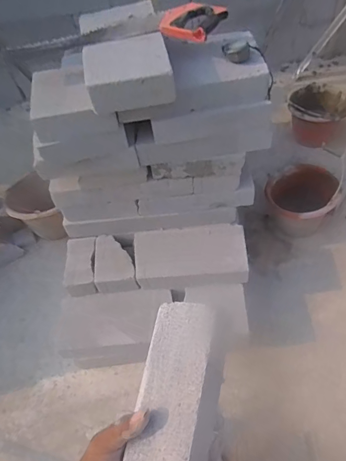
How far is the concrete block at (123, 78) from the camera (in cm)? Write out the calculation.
Edges: (85, 82), (171, 66)
True size ≈ 21.5 cm
Apparent size = √((171 - 85)² + (82 - 66)²) = 87 px
Focal length ≈ 390 px
Depth = focal length × true size / apparent size = 390 × 21.5 / 87 = 96.4 cm
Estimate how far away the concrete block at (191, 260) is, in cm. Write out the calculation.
Edges: (135, 262), (247, 252)
True size ≈ 39.2 cm
Apparent size = √((247 - 135)² + (262 - 252)²) = 112 px
Depth = focal length × true size / apparent size = 390 × 39.2 / 112 = 136.5 cm
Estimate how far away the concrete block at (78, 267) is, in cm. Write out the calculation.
Edges: (78, 238), (80, 296)
True size ≈ 20.1 cm
Apparent size = √((80 - 78)² + (296 - 238)²) = 58 px
Depth = focal length × true size / apparent size = 390 × 20.1 / 58 = 135.2 cm
